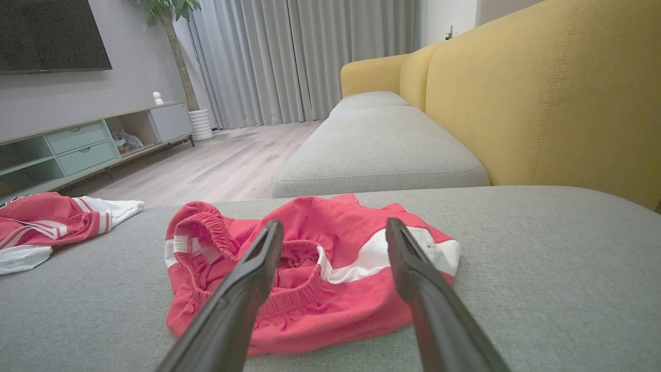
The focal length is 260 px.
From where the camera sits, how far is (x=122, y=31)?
7.811 ft

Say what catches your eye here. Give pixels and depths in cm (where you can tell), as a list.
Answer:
- potted plant [200, 124]: 307.7 cm
- low cabinet [82, 148]: 175.3 cm
- dark television [51, 33]

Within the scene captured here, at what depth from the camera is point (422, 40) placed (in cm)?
286.9

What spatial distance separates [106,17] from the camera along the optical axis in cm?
221.0

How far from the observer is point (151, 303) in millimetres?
246

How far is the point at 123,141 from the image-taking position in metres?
2.203

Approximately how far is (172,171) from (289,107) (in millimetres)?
2004

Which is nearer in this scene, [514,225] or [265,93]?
[514,225]

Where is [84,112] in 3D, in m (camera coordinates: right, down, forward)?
(-2.079, -0.798, 2.070)

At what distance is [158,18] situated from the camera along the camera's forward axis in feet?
9.212

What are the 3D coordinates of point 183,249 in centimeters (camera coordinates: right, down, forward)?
(-14.9, 4.3, 25.6)

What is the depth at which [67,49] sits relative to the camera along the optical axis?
6.023 ft

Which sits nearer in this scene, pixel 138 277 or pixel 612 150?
pixel 138 277

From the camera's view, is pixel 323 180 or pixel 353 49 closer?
pixel 323 180

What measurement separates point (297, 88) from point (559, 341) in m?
3.759

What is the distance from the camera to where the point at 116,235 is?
0.396 meters

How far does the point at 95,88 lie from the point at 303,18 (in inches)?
92.84

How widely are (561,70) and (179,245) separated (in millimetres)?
649
